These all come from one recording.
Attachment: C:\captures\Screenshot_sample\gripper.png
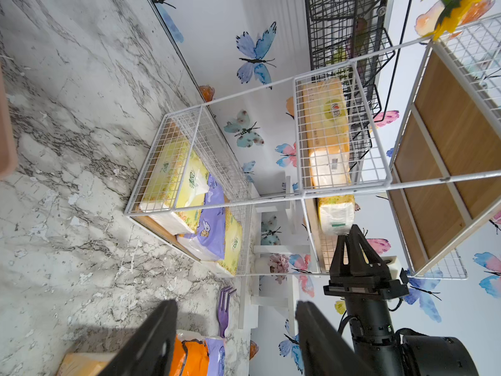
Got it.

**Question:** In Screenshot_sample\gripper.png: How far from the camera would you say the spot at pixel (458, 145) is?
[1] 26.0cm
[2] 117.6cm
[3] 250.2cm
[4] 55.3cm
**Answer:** [1]

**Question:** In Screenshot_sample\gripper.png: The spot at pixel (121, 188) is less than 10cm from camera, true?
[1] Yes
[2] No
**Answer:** [2]

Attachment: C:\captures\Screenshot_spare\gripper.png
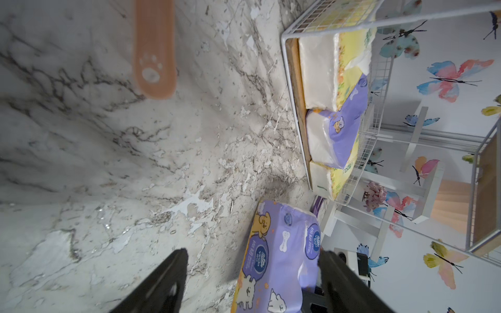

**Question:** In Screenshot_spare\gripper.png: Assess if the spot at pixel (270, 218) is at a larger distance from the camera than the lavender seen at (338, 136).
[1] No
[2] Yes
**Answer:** [1]

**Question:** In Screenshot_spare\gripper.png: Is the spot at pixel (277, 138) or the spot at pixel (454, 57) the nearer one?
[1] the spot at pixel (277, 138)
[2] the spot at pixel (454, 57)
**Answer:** [1]

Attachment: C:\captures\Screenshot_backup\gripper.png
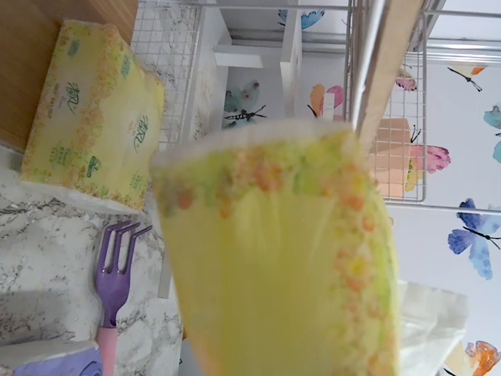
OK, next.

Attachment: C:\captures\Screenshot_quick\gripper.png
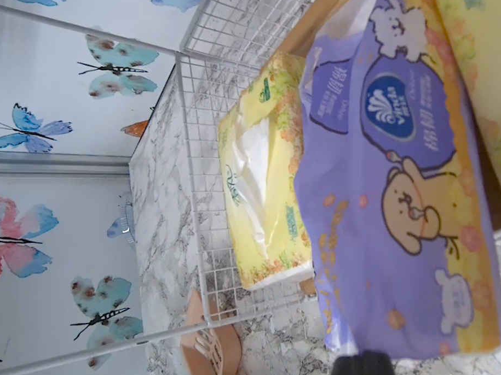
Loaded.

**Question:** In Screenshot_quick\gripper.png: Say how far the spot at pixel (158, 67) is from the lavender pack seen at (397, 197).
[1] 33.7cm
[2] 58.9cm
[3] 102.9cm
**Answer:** [2]

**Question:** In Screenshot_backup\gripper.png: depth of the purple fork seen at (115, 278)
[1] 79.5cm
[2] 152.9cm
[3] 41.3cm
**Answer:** [3]

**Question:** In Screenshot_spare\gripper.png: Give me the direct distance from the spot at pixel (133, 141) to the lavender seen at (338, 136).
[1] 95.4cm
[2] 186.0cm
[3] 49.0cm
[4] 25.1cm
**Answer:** [4]

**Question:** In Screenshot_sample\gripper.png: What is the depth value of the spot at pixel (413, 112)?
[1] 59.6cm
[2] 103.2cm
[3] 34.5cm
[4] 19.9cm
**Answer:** [3]

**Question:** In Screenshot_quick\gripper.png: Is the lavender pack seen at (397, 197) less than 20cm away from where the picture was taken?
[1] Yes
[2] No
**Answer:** [1]

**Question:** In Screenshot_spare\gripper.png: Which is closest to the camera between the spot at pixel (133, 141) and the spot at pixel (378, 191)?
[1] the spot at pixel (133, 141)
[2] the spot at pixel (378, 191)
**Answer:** [1]

